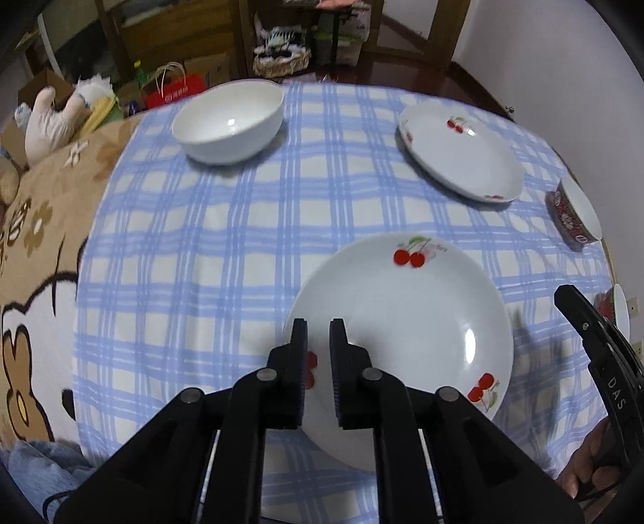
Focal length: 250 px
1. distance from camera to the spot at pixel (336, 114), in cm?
The spot at pixel (336, 114) sits about 28.5 cm away.
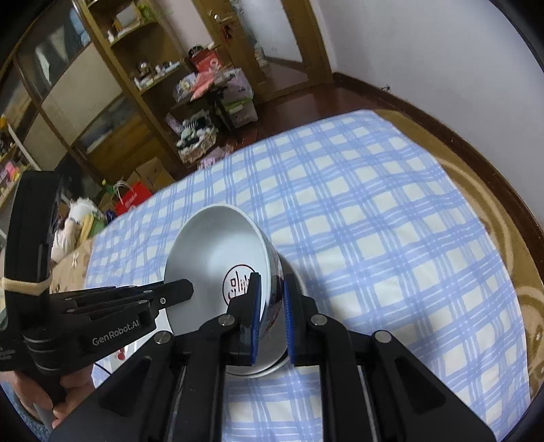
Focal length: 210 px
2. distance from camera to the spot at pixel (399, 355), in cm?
The spot at pixel (399, 355) sits about 5.1 cm away.
